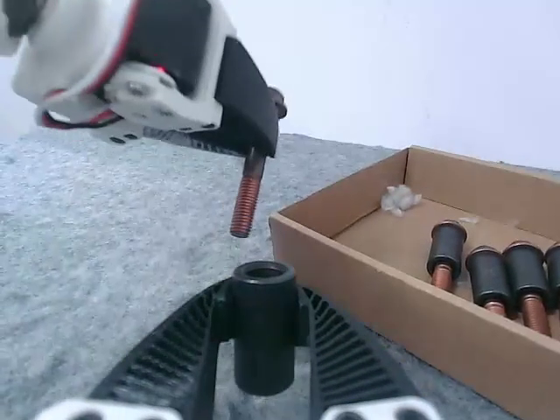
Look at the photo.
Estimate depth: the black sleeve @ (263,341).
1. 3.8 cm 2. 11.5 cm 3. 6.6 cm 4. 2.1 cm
2
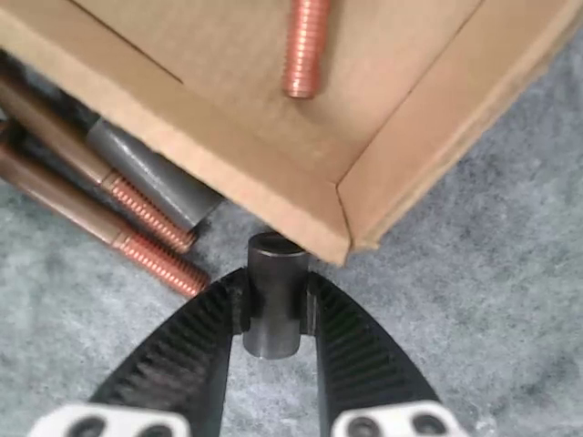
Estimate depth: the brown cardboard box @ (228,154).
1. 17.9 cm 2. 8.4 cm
2
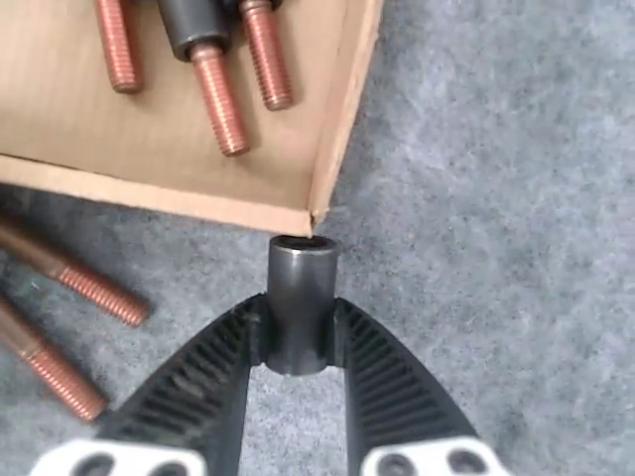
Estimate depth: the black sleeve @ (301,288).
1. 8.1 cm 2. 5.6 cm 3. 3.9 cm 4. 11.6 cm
4
